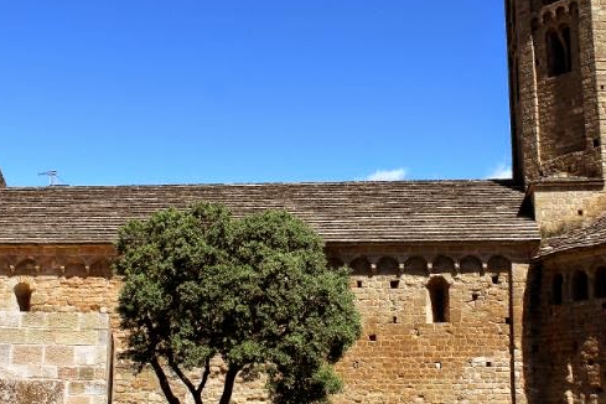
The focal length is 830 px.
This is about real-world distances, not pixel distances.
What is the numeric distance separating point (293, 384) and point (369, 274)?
22.5ft

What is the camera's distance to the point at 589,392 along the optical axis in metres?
21.9

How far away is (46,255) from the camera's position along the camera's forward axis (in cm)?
2624

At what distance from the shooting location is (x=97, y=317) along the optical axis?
40.6ft

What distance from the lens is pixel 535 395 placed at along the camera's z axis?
2334 cm

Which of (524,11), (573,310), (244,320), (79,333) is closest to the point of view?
(79,333)

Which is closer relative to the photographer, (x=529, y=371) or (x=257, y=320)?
(x=257, y=320)

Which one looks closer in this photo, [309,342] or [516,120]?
[309,342]

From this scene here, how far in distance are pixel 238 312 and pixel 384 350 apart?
24.8 ft

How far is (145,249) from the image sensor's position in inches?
753

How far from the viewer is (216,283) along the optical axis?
18.1 meters

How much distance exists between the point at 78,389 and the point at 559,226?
16833 mm

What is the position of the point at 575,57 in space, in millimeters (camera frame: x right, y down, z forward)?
(8852, -4692, 26424)

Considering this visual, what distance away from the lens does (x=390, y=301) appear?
24.6 m

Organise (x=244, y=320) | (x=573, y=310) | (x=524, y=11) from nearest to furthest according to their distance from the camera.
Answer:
1. (x=244, y=320)
2. (x=573, y=310)
3. (x=524, y=11)

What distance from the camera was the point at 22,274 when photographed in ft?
86.4

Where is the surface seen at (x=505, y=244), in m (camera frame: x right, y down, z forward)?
(6.03, 1.28, 24.40)

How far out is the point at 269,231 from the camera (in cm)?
1930

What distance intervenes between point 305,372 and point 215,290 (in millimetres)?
2756

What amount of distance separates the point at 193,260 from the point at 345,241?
290 inches

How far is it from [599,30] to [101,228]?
16.9 m

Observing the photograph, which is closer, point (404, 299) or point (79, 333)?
point (79, 333)

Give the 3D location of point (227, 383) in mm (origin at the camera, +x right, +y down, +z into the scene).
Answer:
(-1693, 4103, 18907)
